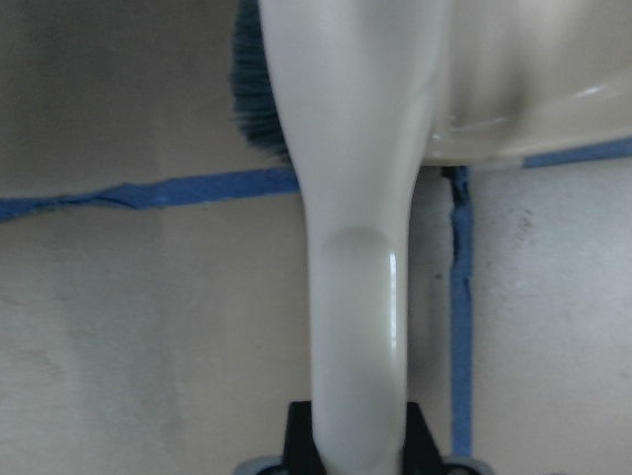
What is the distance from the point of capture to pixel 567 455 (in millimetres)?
245

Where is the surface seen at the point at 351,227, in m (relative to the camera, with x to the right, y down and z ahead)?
(0.010, -0.003, 0.148)

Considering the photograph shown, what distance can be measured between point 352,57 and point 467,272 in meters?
0.11

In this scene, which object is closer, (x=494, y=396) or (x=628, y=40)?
(x=628, y=40)

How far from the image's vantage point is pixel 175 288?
0.19 metres

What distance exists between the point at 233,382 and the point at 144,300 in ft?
0.16

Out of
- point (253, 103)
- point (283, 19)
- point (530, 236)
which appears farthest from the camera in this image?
point (530, 236)

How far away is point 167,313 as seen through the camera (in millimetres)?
195

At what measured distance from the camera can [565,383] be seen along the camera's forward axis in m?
0.24

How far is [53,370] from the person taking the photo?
19.1cm

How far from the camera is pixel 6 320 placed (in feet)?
0.61

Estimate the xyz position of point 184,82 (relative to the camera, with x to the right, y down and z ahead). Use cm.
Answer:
(-4.5, -5.3, 18.0)

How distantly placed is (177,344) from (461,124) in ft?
0.45

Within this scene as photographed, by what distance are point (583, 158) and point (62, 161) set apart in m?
0.20

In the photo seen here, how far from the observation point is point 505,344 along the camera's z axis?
225 millimetres

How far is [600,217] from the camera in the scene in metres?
0.22

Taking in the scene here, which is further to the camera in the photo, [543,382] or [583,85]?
[543,382]

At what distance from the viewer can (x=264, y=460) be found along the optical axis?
0.402ft

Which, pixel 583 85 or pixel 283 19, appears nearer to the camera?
pixel 283 19

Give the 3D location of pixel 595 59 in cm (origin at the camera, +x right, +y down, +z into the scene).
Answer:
(10.7, -6.8, 19.9)

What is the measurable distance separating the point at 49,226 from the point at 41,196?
11mm

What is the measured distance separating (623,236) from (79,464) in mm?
244

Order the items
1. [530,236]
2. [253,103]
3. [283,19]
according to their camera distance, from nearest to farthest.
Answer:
[283,19], [253,103], [530,236]
